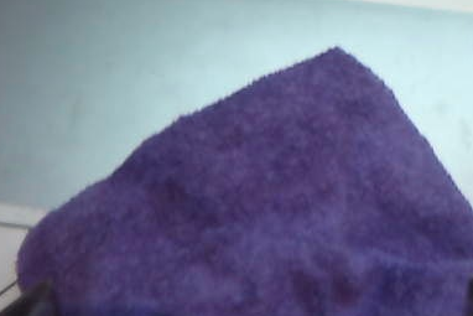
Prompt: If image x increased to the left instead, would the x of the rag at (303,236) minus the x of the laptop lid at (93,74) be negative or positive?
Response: negative

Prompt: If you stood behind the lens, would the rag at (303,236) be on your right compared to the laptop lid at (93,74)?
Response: yes

